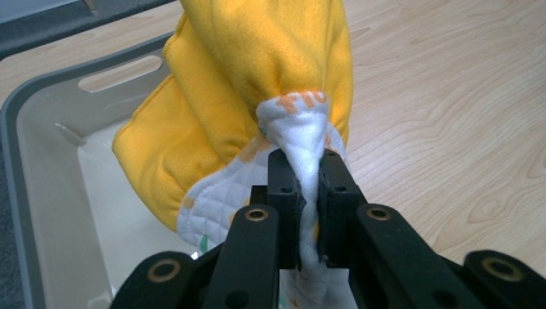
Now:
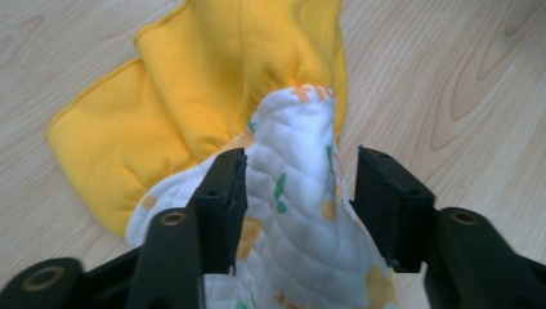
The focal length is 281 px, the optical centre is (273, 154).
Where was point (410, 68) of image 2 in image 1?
[523, 132]
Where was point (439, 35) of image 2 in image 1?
out of view
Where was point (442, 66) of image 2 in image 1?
[544, 137]
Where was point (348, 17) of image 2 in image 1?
[492, 95]
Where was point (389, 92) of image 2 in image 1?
[508, 140]
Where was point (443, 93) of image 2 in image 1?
[541, 151]
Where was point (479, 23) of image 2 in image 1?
out of view
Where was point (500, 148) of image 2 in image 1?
out of view
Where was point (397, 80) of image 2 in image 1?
[514, 136]
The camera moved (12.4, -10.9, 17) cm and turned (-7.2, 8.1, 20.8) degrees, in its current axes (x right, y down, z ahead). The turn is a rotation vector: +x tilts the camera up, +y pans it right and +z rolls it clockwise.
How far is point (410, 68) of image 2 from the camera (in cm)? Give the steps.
Same point in image 1: (523, 132)
Lens distortion: small
With the camera's turn undone = (523, 132) rotated by (7.2, -8.1, -20.8) degrees = (440, 25)
Disparity in y = 25 - 68 = -43 px
Pixels from centre = 25 - 154 = -129 px
Depth = (focal length × move down - pixels from centre × move ahead) / disparity = (281 × (-10.9) - (-129) × 17) / (-43) = (-3062.9 - (-2193)) / (-43) = -869.9 / (-43) = 20.2 cm
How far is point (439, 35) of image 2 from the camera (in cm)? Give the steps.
Same point in image 1: out of view, so can't triangulate
Estimated depth ≈ 20.5 cm
